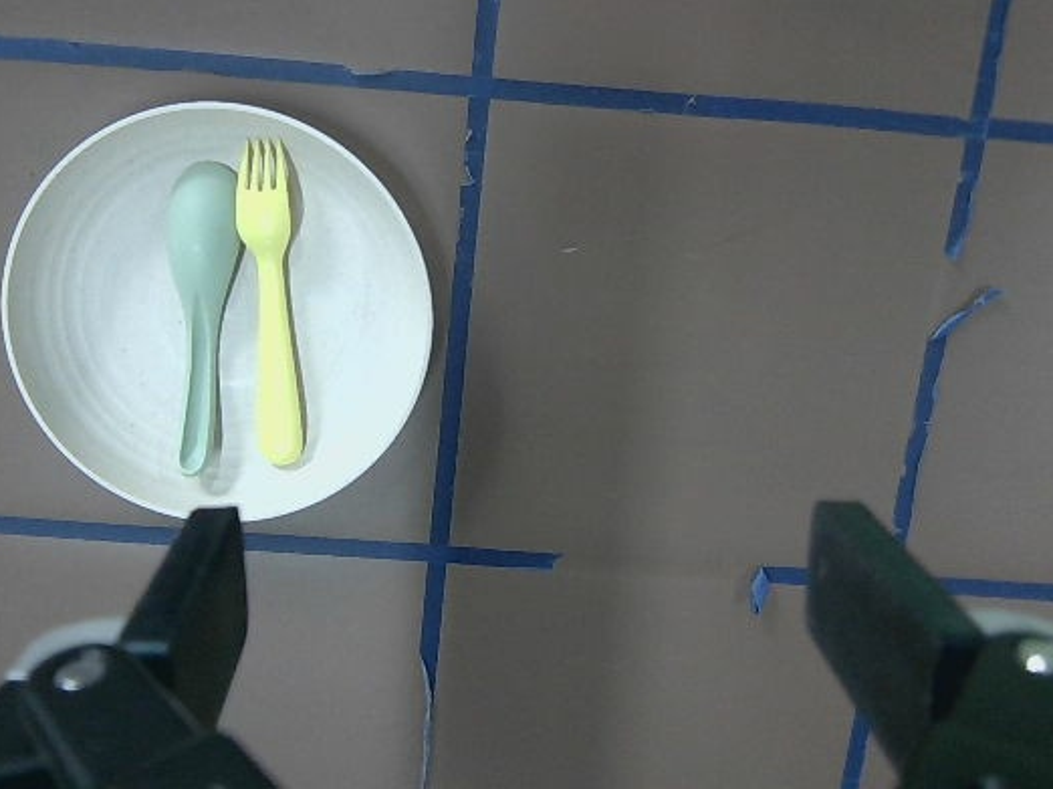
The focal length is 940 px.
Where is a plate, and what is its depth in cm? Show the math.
Location: (97, 305)
Opposite edges: (0, 299), (435, 322)
Size in pixels = √((435 - 0)² + (322 - 299)²) = 436 px
Physical size ≈ 19.7 cm
Depth = focal length · physical size / size in pixels = 940 · 19.7 / 436 = 42.5 cm
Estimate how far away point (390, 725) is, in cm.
50.4
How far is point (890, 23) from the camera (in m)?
0.433
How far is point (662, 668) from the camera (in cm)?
50.0
